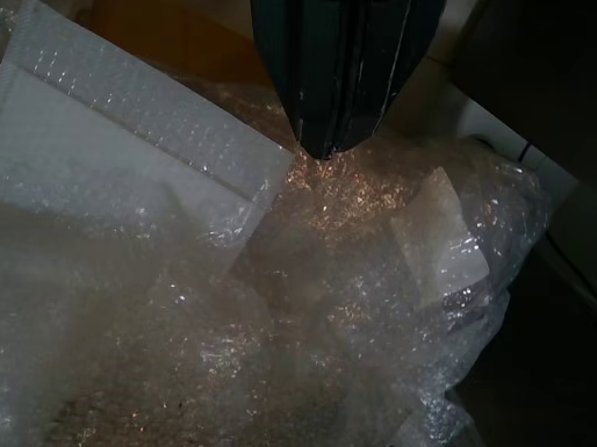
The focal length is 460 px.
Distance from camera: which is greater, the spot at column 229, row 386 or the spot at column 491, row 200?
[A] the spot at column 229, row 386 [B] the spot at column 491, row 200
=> [B]
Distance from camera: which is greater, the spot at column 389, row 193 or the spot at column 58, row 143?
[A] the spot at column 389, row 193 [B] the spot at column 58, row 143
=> [A]
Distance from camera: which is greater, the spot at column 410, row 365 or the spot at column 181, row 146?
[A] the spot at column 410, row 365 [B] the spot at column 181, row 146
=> [A]
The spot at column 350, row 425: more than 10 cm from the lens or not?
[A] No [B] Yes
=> [B]
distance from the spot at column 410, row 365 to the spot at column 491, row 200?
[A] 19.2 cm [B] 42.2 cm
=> [A]
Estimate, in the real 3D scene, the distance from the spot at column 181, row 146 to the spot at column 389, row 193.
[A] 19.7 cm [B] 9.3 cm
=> [A]
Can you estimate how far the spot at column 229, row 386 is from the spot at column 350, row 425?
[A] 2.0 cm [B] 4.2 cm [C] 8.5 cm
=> [C]
